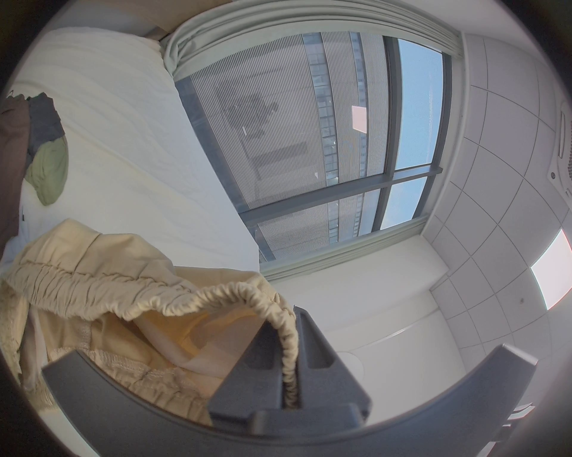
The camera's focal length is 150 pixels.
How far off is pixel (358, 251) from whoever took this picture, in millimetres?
2018 millimetres
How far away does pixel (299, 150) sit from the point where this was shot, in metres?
1.219 metres
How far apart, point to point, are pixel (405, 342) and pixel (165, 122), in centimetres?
357.6 centimetres
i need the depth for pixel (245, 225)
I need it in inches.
57.3 inches
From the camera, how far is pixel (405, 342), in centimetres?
169.1 centimetres
